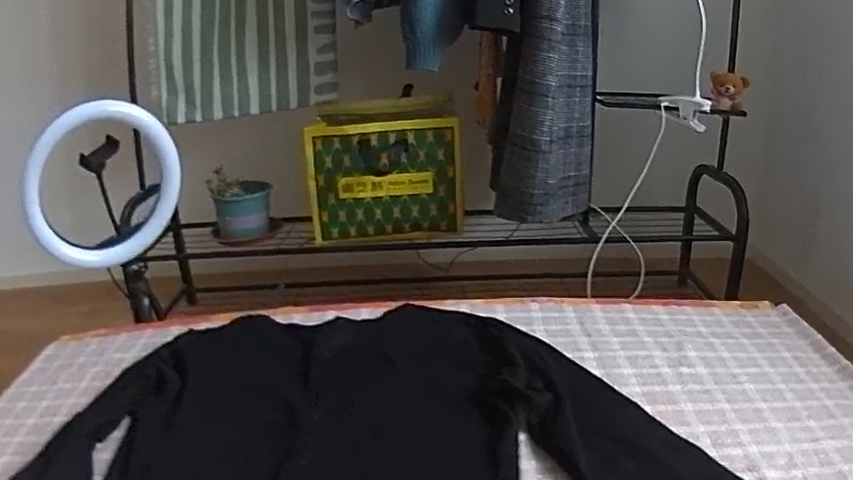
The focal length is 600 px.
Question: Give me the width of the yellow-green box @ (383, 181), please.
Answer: The yellow-green box @ (383, 181): about 32 centimetres.

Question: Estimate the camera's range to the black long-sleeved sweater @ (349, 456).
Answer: Around 54 centimetres.

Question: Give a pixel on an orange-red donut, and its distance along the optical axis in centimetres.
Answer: I don't see an orange-red donut.

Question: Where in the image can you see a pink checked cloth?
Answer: (722, 358)

